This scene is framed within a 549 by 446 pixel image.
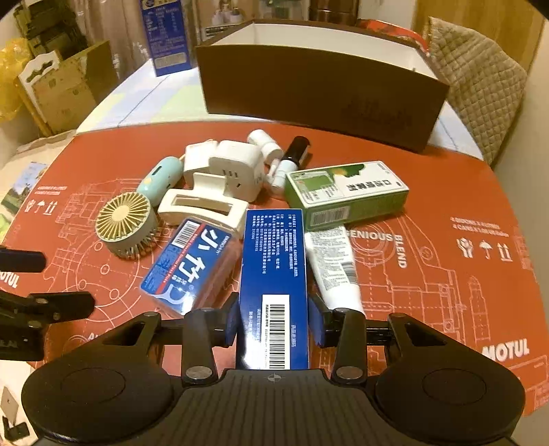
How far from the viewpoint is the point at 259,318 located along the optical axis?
12.1 cm

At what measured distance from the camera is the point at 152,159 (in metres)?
0.315

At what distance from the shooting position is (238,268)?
0.226 meters

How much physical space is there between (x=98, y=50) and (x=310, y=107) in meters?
1.164

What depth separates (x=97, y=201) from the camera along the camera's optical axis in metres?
0.274

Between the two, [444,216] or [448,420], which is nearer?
[448,420]

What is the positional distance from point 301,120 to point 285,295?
291mm

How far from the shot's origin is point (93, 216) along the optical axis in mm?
261

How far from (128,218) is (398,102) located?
1.109 feet

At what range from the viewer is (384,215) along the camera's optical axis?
0.257m

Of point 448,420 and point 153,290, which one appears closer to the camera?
point 448,420

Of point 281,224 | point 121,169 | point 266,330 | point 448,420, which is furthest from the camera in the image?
point 121,169

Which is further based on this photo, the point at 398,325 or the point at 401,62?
the point at 401,62

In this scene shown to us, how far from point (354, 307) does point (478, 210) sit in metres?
0.250

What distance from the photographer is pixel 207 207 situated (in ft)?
0.817

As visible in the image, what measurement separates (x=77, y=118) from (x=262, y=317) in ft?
4.472

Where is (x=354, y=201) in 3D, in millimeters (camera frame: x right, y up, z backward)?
(72, 32, -221)

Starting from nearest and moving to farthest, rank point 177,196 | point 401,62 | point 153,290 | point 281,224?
point 281,224 → point 153,290 → point 177,196 → point 401,62

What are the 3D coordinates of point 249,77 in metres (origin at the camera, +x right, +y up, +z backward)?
(-0.033, 0.216, -0.298)

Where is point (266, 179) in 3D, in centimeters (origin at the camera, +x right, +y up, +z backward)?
(-0.8, 6.0, -26.1)

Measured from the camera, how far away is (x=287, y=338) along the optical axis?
115 millimetres

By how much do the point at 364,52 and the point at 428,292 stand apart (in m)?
0.470

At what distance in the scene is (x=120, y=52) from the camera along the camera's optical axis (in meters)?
1.176
